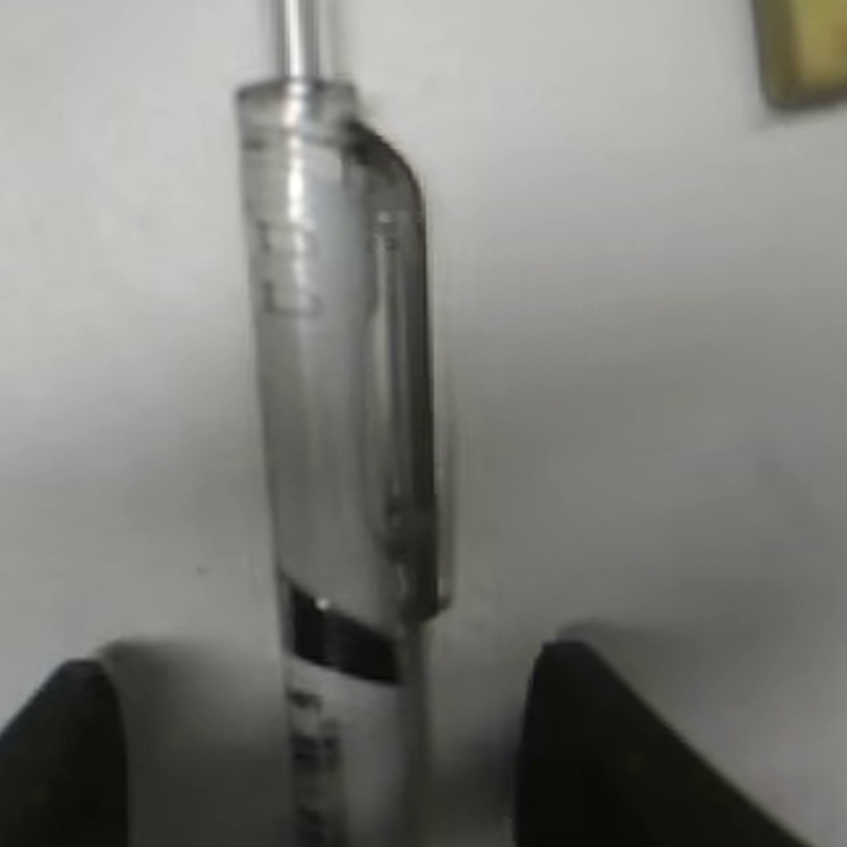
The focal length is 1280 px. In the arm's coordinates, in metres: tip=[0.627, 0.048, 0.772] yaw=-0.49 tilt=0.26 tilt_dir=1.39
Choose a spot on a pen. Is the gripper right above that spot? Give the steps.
Pen: pixel (351, 565)
Going straight down, the gripper lands at: (327, 757)
Gap right in the picture ≈ 0.002 m
Gap up in the picture ≈ 0.020 m
Picture right, in the arm's axes = (cos(yaw), sin(yaw)) = (cos(-0.49), sin(-0.49)) = (0.882, -0.471)
Picture up, in the arm's axes = (-sin(yaw), cos(yaw)) = (0.471, 0.882)
Move = gap right × picture right + gap up × picture up = 0.002 × (0.882, -0.471) + 0.020 × (0.471, 0.882) = (0.011, 0.017) m
Target = tip + move = (0.627, 0.048) + (0.011, 0.017) = (0.638, 0.065) m
Length of the move = √(0.011² + 0.017²) = 0.02025 m
Lined up (within 0.02 m)? 0.02025 ≥ 0.02, so no
